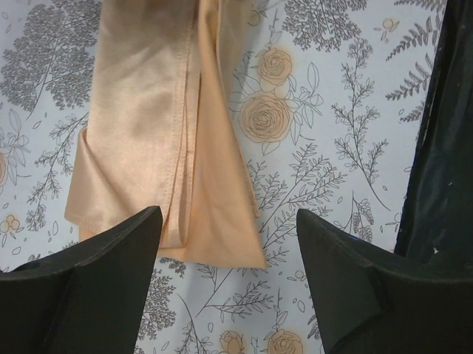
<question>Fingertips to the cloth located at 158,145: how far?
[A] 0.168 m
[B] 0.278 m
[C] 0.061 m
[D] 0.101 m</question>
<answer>[D] 0.101 m</answer>
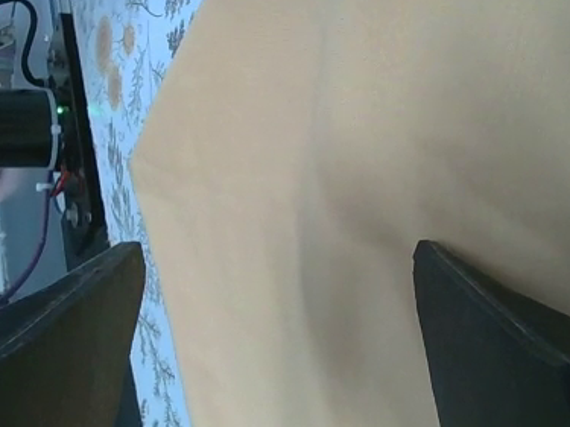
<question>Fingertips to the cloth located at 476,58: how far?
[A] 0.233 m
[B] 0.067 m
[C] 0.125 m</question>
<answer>[B] 0.067 m</answer>
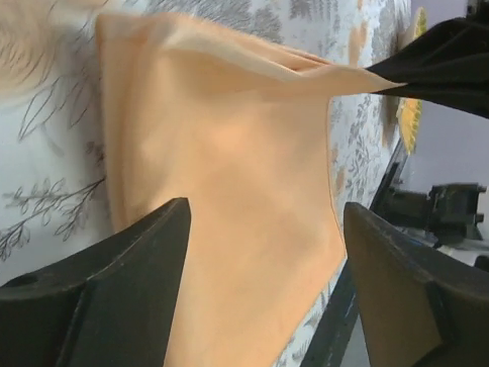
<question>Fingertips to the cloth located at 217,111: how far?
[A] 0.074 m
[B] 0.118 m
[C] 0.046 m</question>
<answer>[A] 0.074 m</answer>
